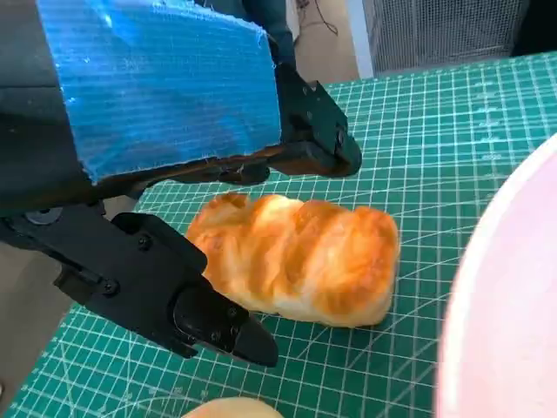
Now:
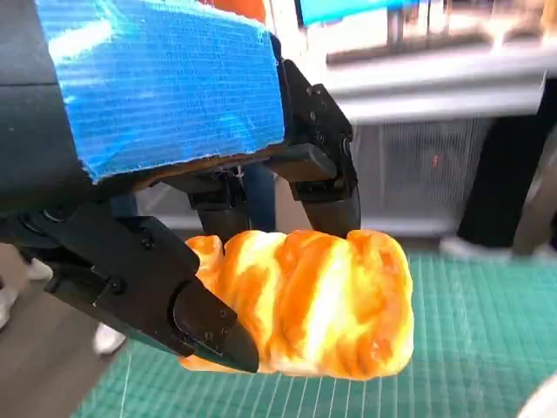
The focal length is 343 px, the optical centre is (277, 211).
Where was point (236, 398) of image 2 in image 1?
hidden
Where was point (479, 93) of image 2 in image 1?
out of view
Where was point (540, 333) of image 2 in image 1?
out of view
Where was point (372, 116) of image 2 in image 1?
out of view
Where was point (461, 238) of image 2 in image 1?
hidden
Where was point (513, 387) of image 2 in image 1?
hidden
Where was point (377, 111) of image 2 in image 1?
out of view
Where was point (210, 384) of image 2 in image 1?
hidden
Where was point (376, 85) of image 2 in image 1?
out of view
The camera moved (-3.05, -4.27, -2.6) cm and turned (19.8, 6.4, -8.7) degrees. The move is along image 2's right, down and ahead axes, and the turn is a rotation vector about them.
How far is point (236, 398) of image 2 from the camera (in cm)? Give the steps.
Match in image 1: hidden, so can't triangulate
Depth by eye ≈ 23.1 cm
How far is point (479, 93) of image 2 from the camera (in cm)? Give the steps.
Match in image 1: out of view, so can't triangulate
Depth by eye ≈ 74.8 cm
